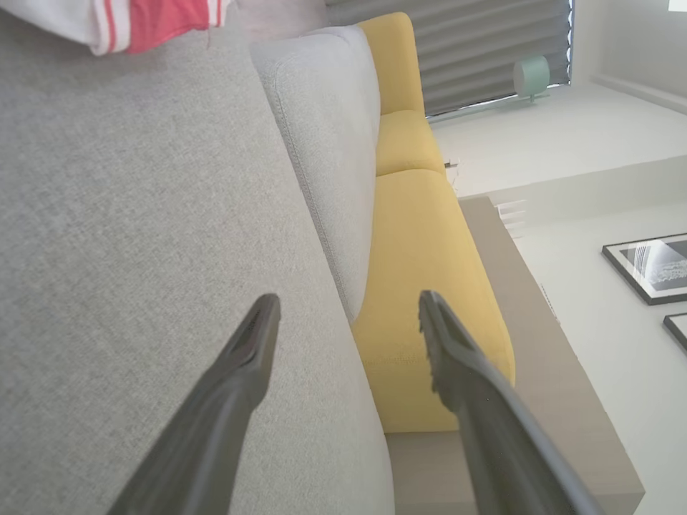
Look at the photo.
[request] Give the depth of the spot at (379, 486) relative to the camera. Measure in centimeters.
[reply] 53.5cm.
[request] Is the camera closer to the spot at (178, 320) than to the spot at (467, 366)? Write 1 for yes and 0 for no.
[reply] 0
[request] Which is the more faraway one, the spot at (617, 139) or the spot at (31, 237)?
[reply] The spot at (617, 139).
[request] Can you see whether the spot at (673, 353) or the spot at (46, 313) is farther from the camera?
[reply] The spot at (673, 353).
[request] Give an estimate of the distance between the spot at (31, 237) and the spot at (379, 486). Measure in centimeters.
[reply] 58.1cm.
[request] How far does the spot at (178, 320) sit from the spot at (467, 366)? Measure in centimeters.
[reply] 15.1cm.
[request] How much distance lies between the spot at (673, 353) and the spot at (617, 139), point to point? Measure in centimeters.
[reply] 150.0cm.
